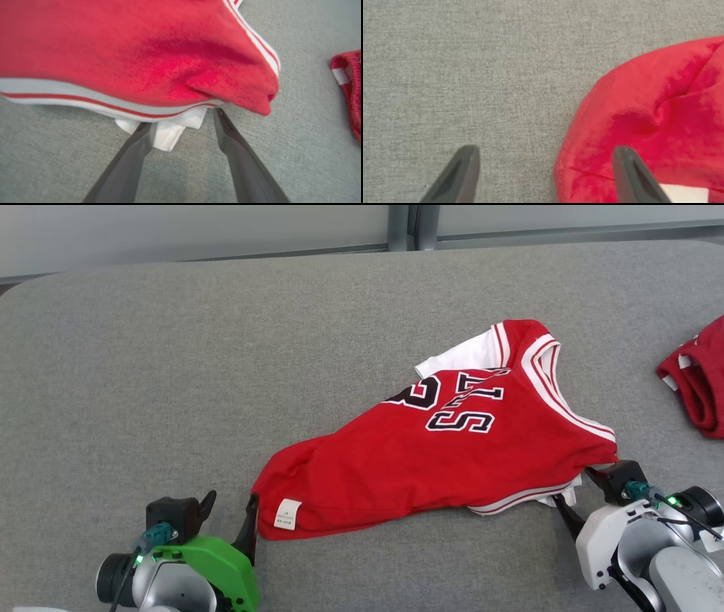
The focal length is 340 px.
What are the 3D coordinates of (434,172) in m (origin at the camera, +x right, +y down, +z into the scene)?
(-0.046, 0.030, 0.138)

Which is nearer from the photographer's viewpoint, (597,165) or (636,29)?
(597,165)

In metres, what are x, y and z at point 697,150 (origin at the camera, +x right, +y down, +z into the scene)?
(0.061, 0.019, 0.131)

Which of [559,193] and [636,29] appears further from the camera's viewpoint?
[636,29]

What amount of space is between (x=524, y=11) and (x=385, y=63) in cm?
7.9

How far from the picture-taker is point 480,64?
0.170 metres

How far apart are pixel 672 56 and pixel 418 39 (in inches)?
4.87

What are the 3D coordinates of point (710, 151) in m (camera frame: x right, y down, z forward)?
(0.065, 0.020, 0.129)

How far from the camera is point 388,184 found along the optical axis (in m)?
0.134

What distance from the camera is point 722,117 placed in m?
0.133

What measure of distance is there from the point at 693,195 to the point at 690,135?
0.024 meters

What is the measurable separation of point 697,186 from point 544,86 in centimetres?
8.2

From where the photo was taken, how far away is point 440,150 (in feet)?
0.472

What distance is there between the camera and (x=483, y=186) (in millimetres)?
138

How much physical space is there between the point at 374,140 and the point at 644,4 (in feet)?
0.539

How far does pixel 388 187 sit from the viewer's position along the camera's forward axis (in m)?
0.133

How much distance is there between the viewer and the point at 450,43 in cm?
17.5

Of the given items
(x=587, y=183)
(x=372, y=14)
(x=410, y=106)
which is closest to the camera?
(x=587, y=183)

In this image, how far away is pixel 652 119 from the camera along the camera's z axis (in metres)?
0.138

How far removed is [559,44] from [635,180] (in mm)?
106

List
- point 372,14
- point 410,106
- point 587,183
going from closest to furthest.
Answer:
point 587,183 → point 410,106 → point 372,14

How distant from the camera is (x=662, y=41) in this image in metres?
0.190
